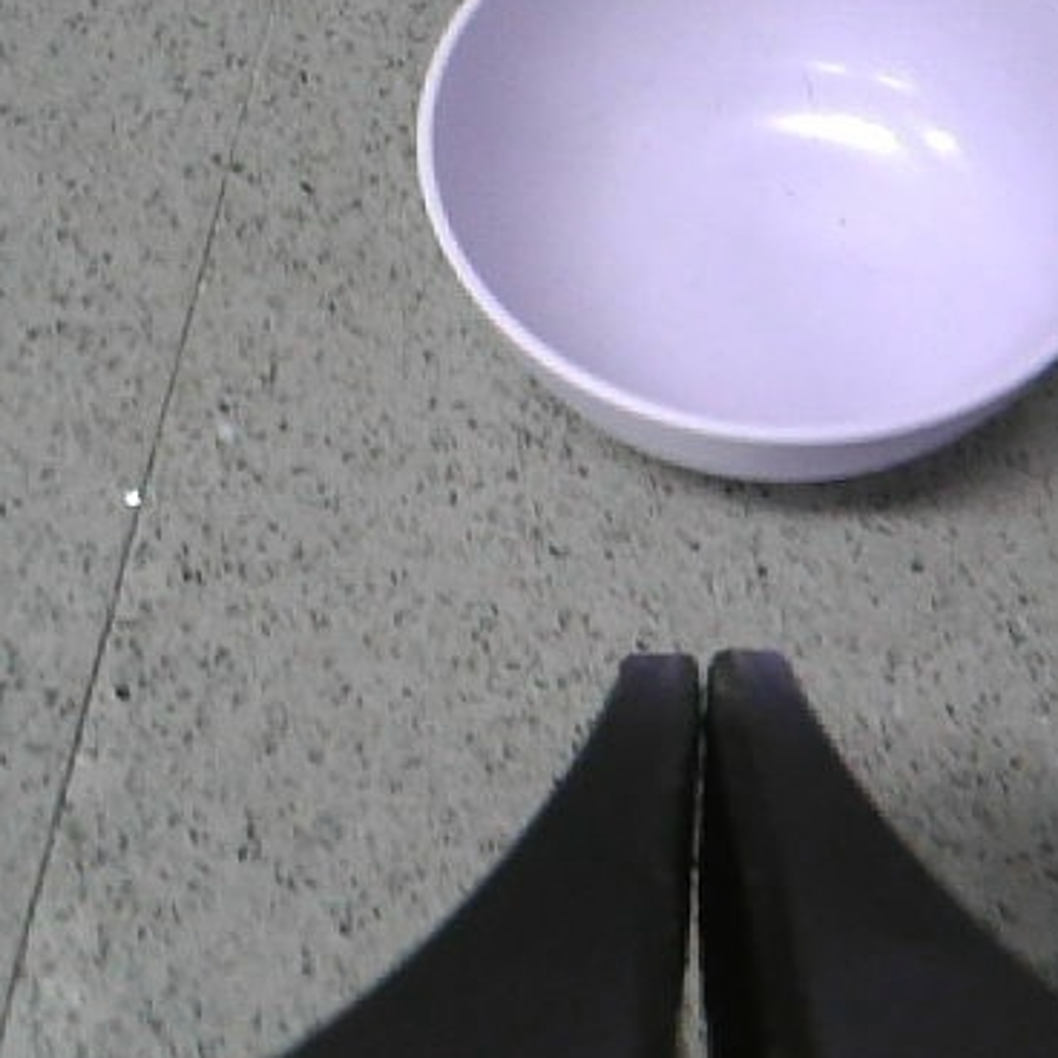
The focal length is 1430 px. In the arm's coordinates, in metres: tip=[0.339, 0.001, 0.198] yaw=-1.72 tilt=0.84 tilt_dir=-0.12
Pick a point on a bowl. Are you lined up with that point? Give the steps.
Bowl: at (786, 145)
Spot straight below the gripper: (703, 952)
Gap right in the image ~ 0.017 m
Gap up in the image ~ 0.165 m
Image right, in the arm's axes = (cos(yaw), sin(yaw)) = (cos(-1.72), sin(-1.72)) = (-0.149, -0.989)
Image up, in the arm's axes = (-sin(yaw), cos(yaw)) = (0.989, -0.149)
Move = gap right * image right + gap up * image up = 0.017 * (-0.149, -0.989) + 0.165 * (0.989, -0.149) = (0.161, -0.041) m
Goal = tip + move = (0.339, 0.001) + (0.161, -0.041) = (0.500, -0.040) m
Distance to move = sqrt(0.161**2 + (-0.041)**2) = 0.166 m
Lined up (within 0.02 m)? 0.166 >= 0.02, so no
